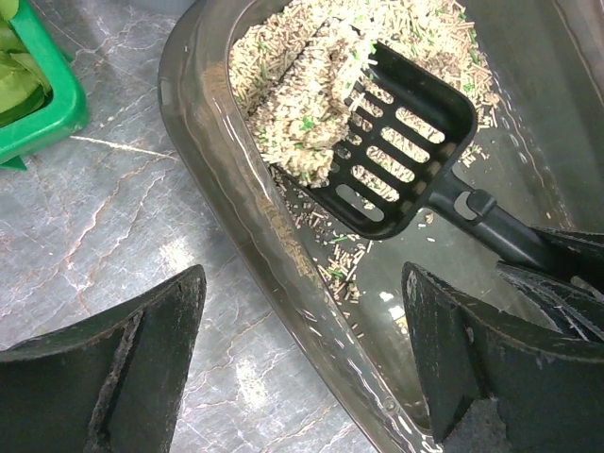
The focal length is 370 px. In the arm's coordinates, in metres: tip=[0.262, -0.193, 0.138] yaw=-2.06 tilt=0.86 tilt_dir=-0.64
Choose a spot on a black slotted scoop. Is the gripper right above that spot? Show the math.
Black slotted scoop: at (435, 189)
Where the gripper would land: (290, 264)
Offset right in the picture: about 0.084 m
Offset up in the picture: about 0.039 m
Picture right, in the arm's axes = (cos(yaw), sin(yaw)) = (cos(-2.06), sin(-2.06)) = (-0.470, -0.883)
Picture up, in the arm's axes = (-sin(yaw), cos(yaw)) = (0.883, -0.470)
Move = offset right * picture right + offset up * picture up = 0.084 * (-0.470, -0.883) + 0.039 * (0.883, -0.470) = (-0.005, -0.093) m
New position = tip + move = (0.262, -0.193) + (-0.005, -0.093) = (0.257, -0.286) m
Length of the move = sqrt((-0.005)^2 + (-0.093)^2) = 0.093 m
Lined up (within 0.02 m)? 0.093 >= 0.02, so no
